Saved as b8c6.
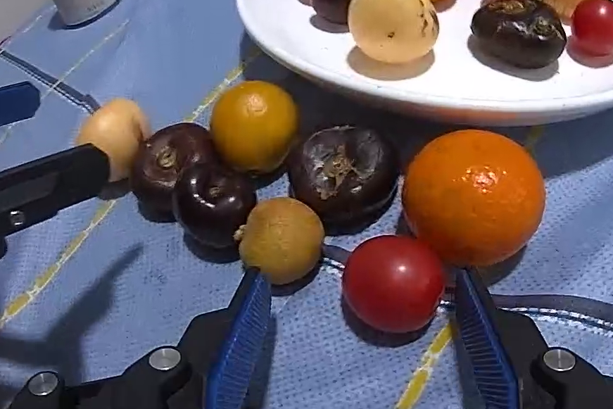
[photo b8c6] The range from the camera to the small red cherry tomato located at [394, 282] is 12 cm.
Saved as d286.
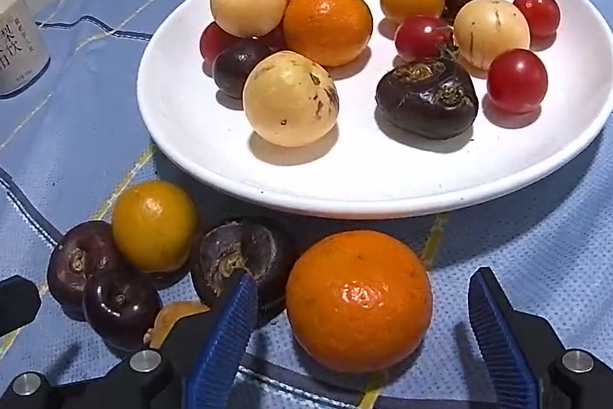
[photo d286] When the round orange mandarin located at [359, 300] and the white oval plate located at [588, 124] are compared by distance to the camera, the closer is the round orange mandarin.
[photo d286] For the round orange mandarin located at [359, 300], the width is 4 cm.
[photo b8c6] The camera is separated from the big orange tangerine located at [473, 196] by 12 cm.
